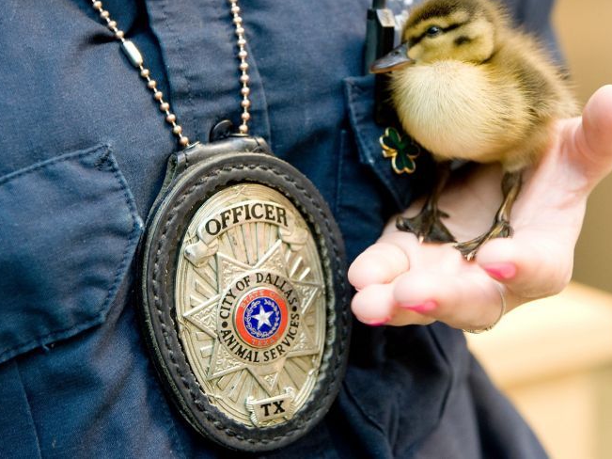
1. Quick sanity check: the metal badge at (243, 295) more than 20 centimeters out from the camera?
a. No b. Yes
b. Yes
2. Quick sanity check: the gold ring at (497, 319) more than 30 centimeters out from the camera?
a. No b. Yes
b. Yes
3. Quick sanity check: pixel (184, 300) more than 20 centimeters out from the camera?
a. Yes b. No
a. Yes
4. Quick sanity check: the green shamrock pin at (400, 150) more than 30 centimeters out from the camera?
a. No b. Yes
b. Yes
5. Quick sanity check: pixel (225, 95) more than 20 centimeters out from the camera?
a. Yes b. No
a. Yes
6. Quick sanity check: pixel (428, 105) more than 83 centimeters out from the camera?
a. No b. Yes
a. No
